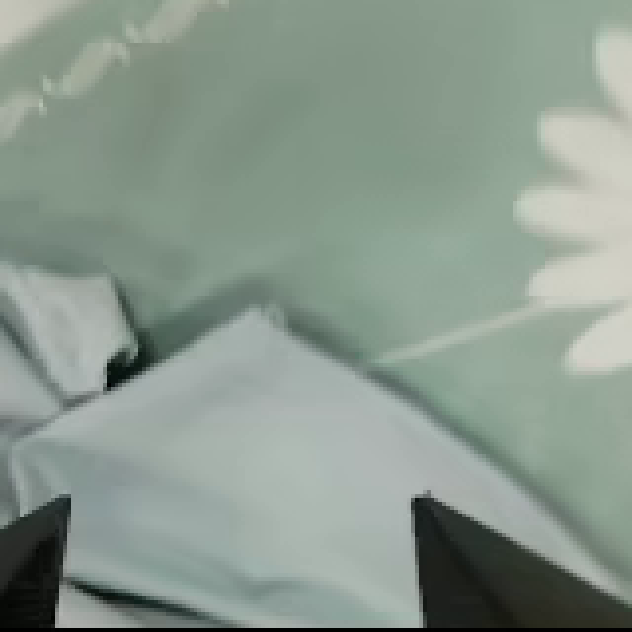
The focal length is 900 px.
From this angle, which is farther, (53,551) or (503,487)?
(503,487)

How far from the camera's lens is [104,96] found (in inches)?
11.19

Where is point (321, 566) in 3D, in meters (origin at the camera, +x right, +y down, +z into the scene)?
(0.002, 0.083, 0.300)

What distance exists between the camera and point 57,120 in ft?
0.963

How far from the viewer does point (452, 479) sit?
0.273 m

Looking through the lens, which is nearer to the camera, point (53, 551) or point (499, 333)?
point (53, 551)

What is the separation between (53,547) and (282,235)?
12.8 cm

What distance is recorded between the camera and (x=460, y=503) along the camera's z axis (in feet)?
0.900

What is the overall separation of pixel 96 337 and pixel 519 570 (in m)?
0.190

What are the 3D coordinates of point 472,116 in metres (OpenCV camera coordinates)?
(0.040, -0.052, 0.243)

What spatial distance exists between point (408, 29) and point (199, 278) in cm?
9.8

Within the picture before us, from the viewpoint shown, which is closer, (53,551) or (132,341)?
(53,551)

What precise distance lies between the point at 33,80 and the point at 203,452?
0.136 meters

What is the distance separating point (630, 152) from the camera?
0.231 meters

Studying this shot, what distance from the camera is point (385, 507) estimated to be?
0.284 meters

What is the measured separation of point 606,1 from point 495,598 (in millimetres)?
145

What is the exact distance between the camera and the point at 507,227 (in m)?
0.247

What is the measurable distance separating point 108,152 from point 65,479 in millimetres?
127

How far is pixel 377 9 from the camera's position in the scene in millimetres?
247

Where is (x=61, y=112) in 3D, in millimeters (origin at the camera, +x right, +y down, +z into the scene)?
(-83, -67, 292)

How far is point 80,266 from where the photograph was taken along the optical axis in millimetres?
305
